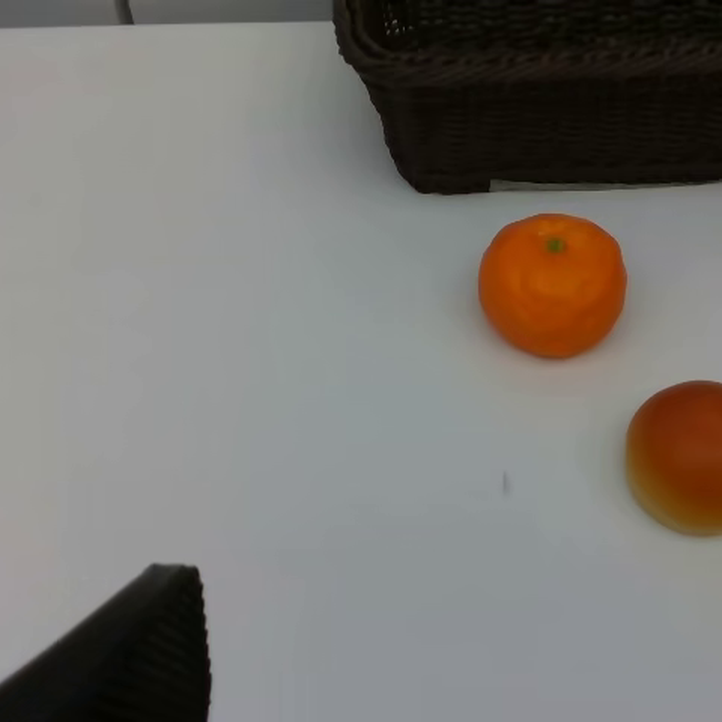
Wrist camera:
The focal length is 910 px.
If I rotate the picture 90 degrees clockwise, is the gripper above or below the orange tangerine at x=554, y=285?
Above.
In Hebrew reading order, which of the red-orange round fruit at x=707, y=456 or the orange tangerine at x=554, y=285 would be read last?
The orange tangerine.
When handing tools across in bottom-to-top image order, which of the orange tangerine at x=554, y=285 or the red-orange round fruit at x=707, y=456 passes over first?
The red-orange round fruit.
